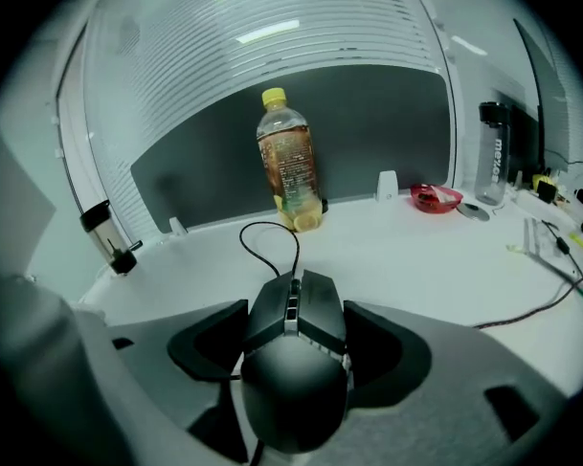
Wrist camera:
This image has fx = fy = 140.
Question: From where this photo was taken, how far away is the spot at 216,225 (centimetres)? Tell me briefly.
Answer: I'd say 34.4cm.

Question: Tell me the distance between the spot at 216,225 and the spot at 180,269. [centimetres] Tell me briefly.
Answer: Roughly 15.3cm in a straight line.

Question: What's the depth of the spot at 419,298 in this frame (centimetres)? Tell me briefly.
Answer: Roughly 9.3cm from the viewpoint.

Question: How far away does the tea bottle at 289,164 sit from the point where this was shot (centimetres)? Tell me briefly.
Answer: Somewhere near 16.8cm.

